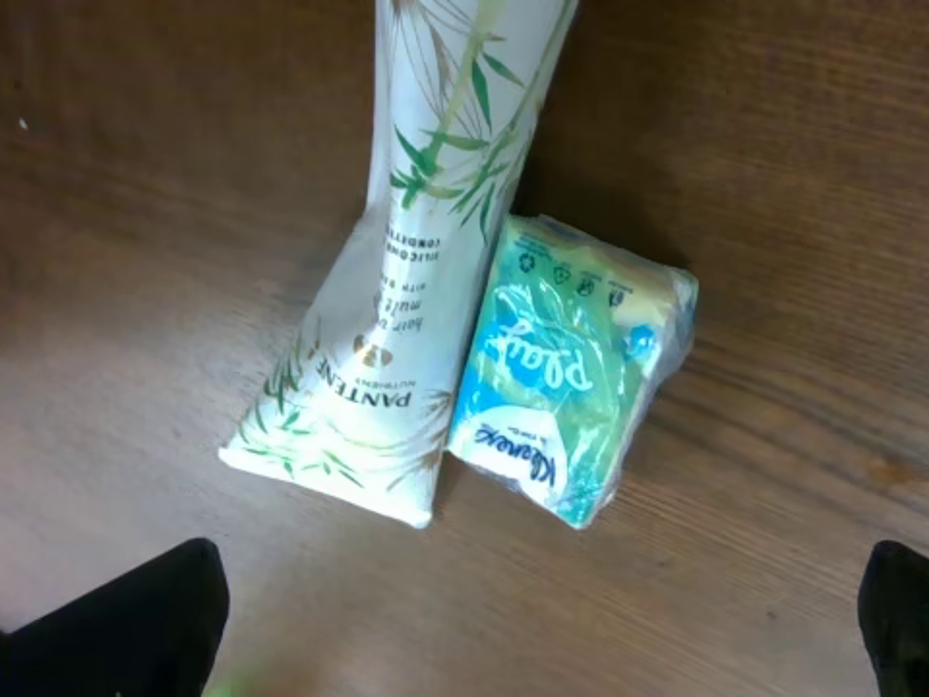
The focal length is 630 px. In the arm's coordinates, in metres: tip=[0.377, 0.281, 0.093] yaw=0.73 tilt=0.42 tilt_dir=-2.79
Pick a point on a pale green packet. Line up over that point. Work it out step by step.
Pale green packet: at (581, 341)
Going straight down, the gripper lands at: (644, 414)
Gap right in the image ≈ -0.017 m
Gap up in the image ≈ 0.017 m
Image right, in the arm's axes = (cos(yaw), sin(yaw)) = (cos(0.73), sin(0.73)) = (0.745, 0.667)
Image up, in the arm's axes = (-sin(yaw), cos(yaw)) = (-0.667, 0.745)
Move = gap right × image right + gap up × image up = -0.017 × (0.745, 0.667) + 0.017 × (-0.667, 0.745) = (-0.024, 0.001) m
Goal = tip + move = (0.377, 0.281) + (-0.024, 0.001) = (0.353, 0.282) m
Length of the move = √((-0.024)² + 0.001²) = 0.024 m
Lined up before the move (within 0.02 m)? 0.024 ≥ 0.02, so no
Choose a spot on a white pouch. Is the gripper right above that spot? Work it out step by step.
White pouch: at (343, 426)
Going straight down, the gripper lands at: (644, 414)
Gap right in the image ≈ -0.088 m
Gap up in the image ≈ -0.015 m
Image right, in the arm's axes = (cos(yaw), sin(yaw)) = (cos(0.73), sin(0.73)) = (0.745, 0.667)
Image up, in the arm's axes = (-sin(yaw), cos(yaw)) = (-0.667, 0.745)
Move = gap right × image right + gap up × image up = -0.088 × (0.745, 0.667) + (-0.015) × (-0.667, 0.745) = (-0.056, -0.070) m
Goal = tip + move = (0.377, 0.281) + (-0.056, -0.070) = (0.321, 0.211) m
Length of the move = √((-0.056)² + (-0.070)²) = 0.090 m
Lined up (within 0.02 m)? 0.090 ≥ 0.02, so no
